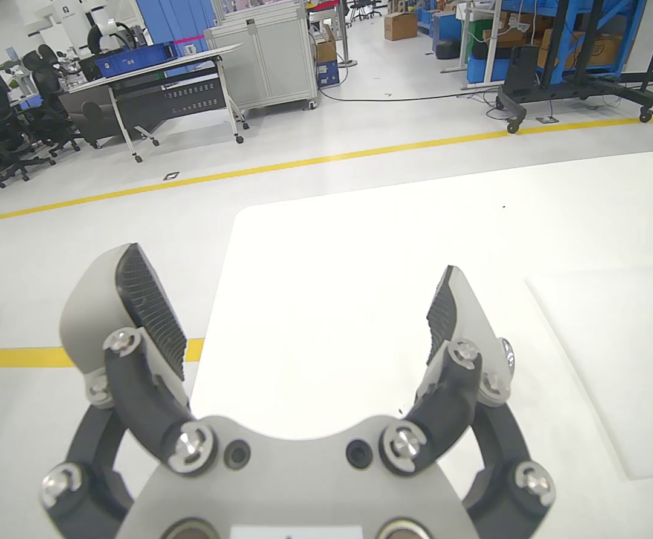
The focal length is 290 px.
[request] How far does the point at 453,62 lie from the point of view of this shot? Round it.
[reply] 122 inches
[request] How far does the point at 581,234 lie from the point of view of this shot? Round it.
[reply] 15 inches
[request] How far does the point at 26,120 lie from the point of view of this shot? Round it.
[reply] 115 inches
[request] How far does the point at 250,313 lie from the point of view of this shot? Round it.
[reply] 14 inches
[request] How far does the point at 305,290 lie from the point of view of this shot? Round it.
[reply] 14 inches
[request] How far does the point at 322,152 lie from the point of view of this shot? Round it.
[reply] 83 inches
